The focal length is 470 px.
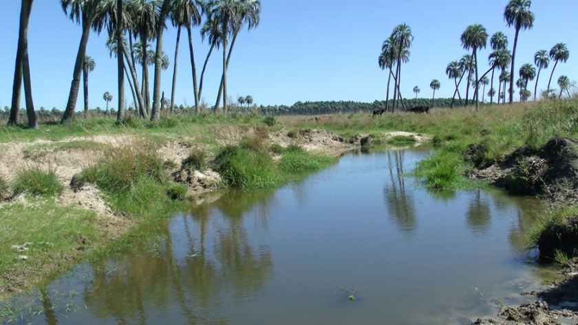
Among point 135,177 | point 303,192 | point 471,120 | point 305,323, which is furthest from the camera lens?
point 471,120

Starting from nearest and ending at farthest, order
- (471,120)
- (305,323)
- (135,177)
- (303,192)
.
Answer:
(305,323)
(135,177)
(303,192)
(471,120)

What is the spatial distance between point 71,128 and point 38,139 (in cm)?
493

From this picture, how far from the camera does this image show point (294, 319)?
559 centimetres

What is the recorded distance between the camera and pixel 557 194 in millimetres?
10141

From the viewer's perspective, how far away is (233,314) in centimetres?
579

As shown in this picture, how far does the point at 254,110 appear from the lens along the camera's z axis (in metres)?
27.2

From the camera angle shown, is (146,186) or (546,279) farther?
(146,186)

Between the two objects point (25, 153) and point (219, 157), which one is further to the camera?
point (219, 157)

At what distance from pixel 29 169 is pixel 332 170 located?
12468mm

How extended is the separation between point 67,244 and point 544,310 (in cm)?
725

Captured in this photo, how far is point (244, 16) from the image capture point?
128ft

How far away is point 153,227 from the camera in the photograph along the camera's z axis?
1013 cm

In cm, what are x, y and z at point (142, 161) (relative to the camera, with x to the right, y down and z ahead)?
(-376, -4, 1208)

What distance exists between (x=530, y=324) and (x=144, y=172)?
9.65m

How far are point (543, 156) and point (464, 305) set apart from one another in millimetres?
8364

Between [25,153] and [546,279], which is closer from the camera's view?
[546,279]

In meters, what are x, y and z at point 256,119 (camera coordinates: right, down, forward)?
(-1.87, -2.48, 26.92)

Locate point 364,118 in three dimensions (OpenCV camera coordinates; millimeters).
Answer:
(7186, -4200, 44812)

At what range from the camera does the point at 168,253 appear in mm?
8367

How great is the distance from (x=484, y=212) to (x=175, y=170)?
867 centimetres

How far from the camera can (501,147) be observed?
632 inches

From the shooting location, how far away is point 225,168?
50.3 ft
